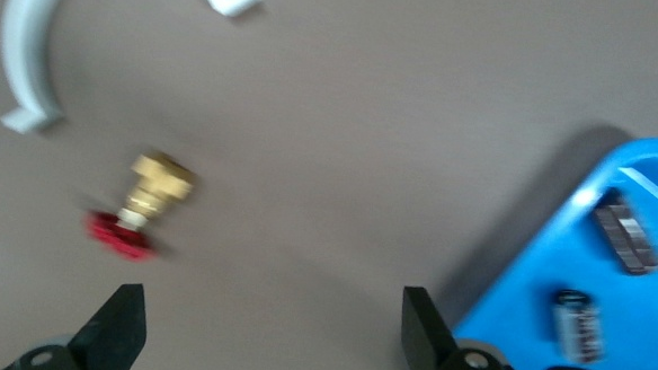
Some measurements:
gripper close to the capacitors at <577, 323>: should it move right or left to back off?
left
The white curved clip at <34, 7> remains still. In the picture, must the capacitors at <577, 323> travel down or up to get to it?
up
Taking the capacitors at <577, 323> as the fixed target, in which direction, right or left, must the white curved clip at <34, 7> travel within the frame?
right
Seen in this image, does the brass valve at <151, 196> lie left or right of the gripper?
left
